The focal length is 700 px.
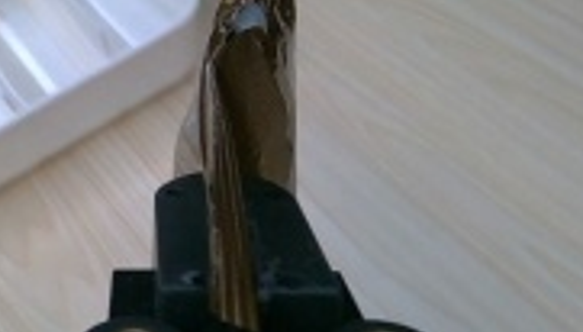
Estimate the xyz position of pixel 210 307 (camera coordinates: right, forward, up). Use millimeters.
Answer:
(-9, 78, -16)

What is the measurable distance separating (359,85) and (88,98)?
147 millimetres

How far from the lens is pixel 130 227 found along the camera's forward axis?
34.3 cm

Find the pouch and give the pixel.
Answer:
[246,104]

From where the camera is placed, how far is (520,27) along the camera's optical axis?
1.380ft

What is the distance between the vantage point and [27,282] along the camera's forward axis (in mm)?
324

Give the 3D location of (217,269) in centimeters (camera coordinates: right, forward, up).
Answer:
(-0.9, 8.1, -1.2)

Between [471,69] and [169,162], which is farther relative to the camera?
[471,69]

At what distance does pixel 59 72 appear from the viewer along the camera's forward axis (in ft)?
1.312

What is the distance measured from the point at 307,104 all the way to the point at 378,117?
3.7 cm

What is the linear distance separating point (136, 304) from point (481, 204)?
28.9 centimetres

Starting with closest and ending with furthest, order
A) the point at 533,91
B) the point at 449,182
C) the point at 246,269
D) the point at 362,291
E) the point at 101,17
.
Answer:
the point at 246,269 → the point at 362,291 → the point at 449,182 → the point at 533,91 → the point at 101,17

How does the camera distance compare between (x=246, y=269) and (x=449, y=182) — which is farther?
(x=449, y=182)

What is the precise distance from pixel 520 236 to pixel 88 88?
214mm

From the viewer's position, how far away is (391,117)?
1.261 ft

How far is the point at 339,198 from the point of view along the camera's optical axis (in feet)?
1.165

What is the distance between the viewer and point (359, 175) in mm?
363

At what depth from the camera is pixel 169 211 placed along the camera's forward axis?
0.094m
